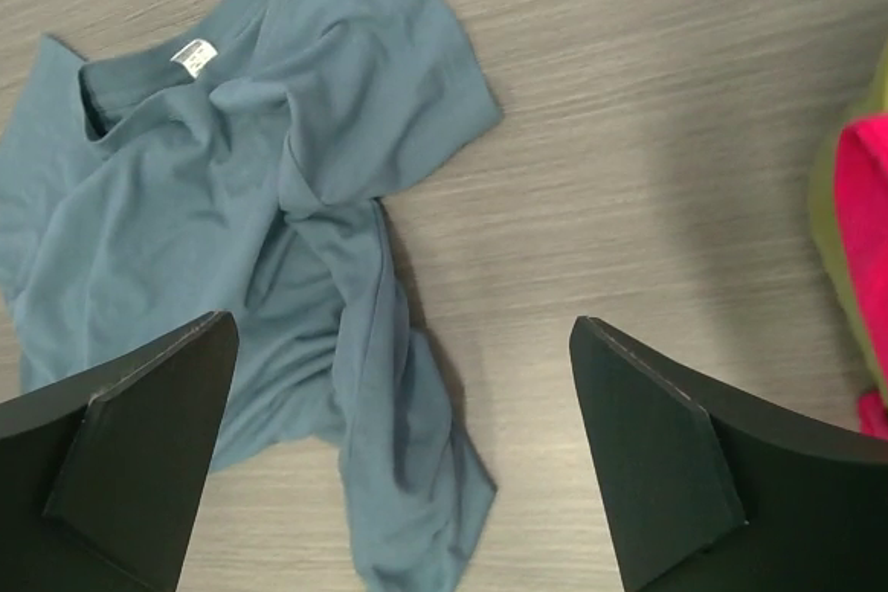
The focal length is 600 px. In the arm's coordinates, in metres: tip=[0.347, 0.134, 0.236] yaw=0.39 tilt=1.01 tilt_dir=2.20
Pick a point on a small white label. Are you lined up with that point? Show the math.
Small white label: at (199, 52)
Where the gripper would land, going straight down: (533, 321)
Gap right in the picture: about -0.237 m
Gap up in the picture: about 0.194 m
Picture right, in the arm's axes = (cos(yaw), sin(yaw)) = (cos(0.39), sin(0.39)) = (0.925, 0.380)
Picture up, in the arm's axes = (-sin(yaw), cos(yaw)) = (-0.380, 0.925)
Move = gap right * picture right + gap up * picture up = -0.237 * (0.925, 0.380) + 0.194 * (-0.380, 0.925) = (-0.293, 0.089) m
Target = tip + move = (0.347, 0.134) + (-0.293, 0.089) = (0.054, 0.223) m
Length of the move = sqrt((-0.293)^2 + 0.089^2) = 0.306 m
Lined up (within 0.02 m)? 0.306 >= 0.02, so no
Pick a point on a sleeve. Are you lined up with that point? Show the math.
Sleeve: at (388, 92)
Where the gripper would land, going straight down: (533, 321)
Gap right in the picture: about -0.087 m
Gap up in the picture: about 0.145 m
Picture right, in the arm's axes = (cos(yaw), sin(yaw)) = (cos(0.39), sin(0.39)) = (0.925, 0.380)
Picture up, in the arm's axes = (-sin(yaw), cos(yaw)) = (-0.380, 0.925)
Move = gap right * picture right + gap up * picture up = -0.087 * (0.925, 0.380) + 0.145 * (-0.380, 0.925) = (-0.136, 0.101) m
Target = tip + move = (0.347, 0.134) + (-0.136, 0.101) = (0.211, 0.235) m
Length of the move = sqrt((-0.136)^2 + 0.101^2) = 0.169 m
Lined up (within 0.02 m)? 0.169 >= 0.02, so no
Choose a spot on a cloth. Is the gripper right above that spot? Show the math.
Cloth: at (151, 197)
Where the gripper would land, going straight down: (533, 321)
Gap right in the picture: about -0.259 m
Gap up in the picture: about 0.085 m
Picture right, in the arm's axes = (cos(yaw), sin(yaw)) = (cos(0.39), sin(0.39)) = (0.925, 0.380)
Picture up, in the arm's axes = (-sin(yaw), cos(yaw)) = (-0.380, 0.925)
Move = gap right * picture right + gap up * picture up = -0.259 * (0.925, 0.380) + 0.085 * (-0.380, 0.925) = (-0.272, -0.020) m
Target = tip + move = (0.347, 0.134) + (-0.272, -0.020) = (0.075, 0.114) m
Length of the move = sqrt((-0.272)^2 + (-0.020)^2) = 0.273 m
Lined up (within 0.02 m)? 0.273 >= 0.02, so no
